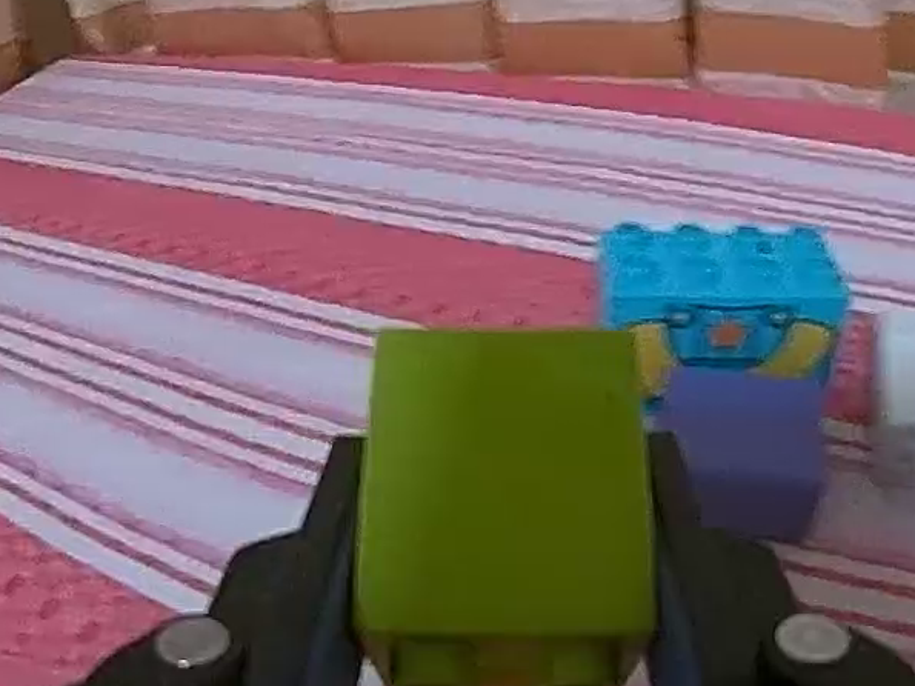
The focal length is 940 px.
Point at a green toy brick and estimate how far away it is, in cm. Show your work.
Location: (508, 499)
Edges: (358, 521), (651, 518)
Apparent span = √((651 - 358)² + (521 - 518)²) = 293 px
Actual span ≈ 3.1 cm
Depth = focal length · actual span / apparent span = 940 · 3.1 / 293 = 9.9 cm
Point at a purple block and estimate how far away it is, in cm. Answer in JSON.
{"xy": [746, 445], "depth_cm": 20.6}
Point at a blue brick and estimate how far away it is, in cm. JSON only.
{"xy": [723, 299], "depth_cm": 22.5}
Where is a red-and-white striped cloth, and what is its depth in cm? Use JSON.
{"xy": [69, 329], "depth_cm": 29.4}
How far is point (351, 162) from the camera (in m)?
0.392
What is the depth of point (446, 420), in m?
0.102
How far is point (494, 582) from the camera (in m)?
0.090
